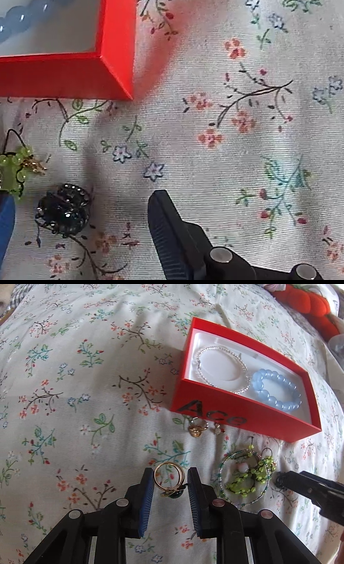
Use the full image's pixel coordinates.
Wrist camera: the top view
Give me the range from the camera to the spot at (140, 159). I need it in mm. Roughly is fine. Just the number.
145
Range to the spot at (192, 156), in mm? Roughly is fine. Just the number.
145
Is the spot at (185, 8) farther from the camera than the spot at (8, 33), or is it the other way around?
spot at (185, 8)
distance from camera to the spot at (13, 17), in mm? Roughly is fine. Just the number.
110
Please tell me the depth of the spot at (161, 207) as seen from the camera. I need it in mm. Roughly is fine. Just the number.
109
